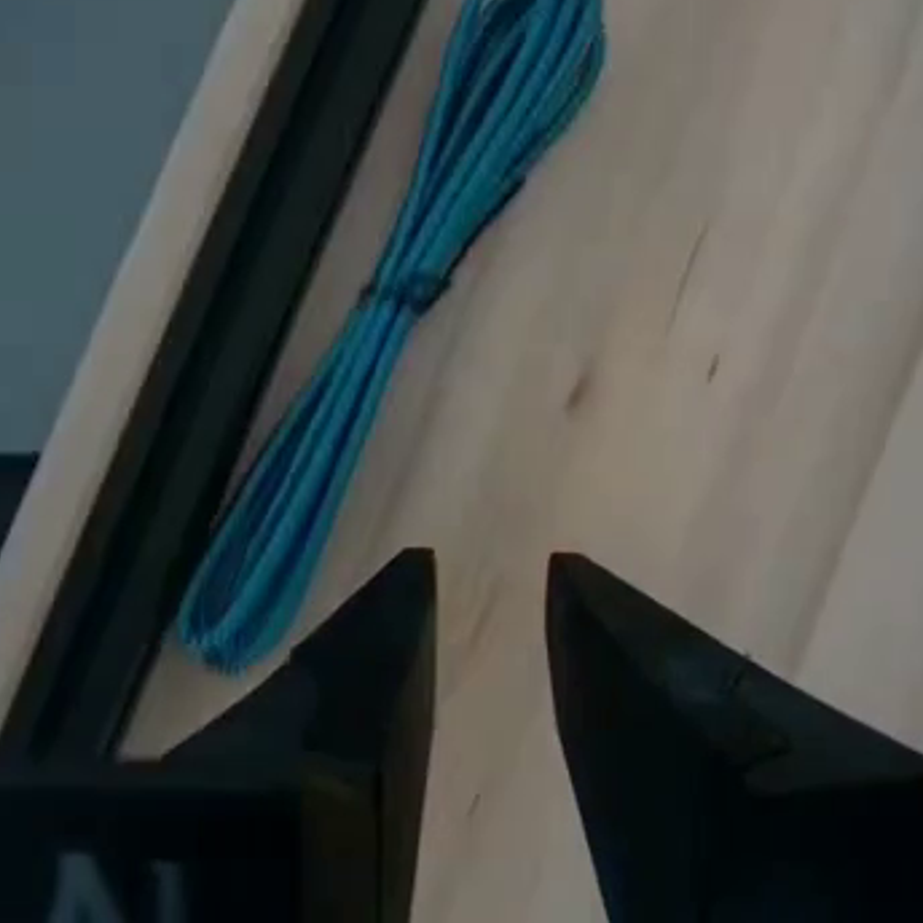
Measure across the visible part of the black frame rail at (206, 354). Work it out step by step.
Actual span ≈ 2.2 cm
Edge pixels: (164, 337), (266, 379)
Span in the image = √((266 − 164)² + (379 − 337)²) = 110 px
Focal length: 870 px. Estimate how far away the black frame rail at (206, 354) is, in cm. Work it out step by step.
Depth = focal length × actual span ÷ span in the image = 870 × 2.2 ÷ 110 = 17.4 cm
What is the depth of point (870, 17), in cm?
18.3
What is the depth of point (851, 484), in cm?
18.0
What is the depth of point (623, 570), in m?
0.180
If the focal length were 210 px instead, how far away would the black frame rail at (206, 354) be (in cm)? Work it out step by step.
Depth = focal length × actual span ÷ span in the image = 210 × 2.2 ÷ 110 = 4.2 cm
